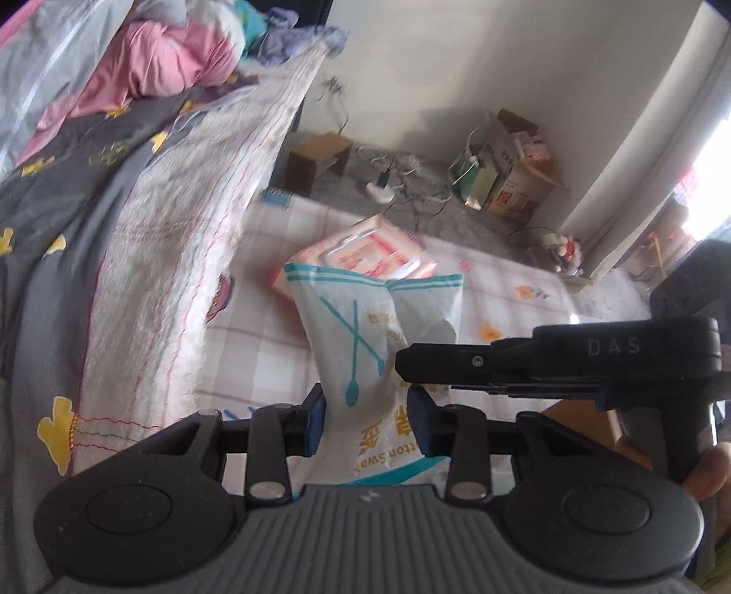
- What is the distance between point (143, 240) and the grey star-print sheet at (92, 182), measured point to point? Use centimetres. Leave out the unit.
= 19
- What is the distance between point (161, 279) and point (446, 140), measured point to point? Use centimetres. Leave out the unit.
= 180
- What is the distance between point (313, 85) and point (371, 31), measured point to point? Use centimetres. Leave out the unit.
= 42
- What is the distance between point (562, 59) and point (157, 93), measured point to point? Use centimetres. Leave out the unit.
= 186
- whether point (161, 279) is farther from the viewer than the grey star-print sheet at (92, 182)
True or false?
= False.
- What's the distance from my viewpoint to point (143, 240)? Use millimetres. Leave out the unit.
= 325
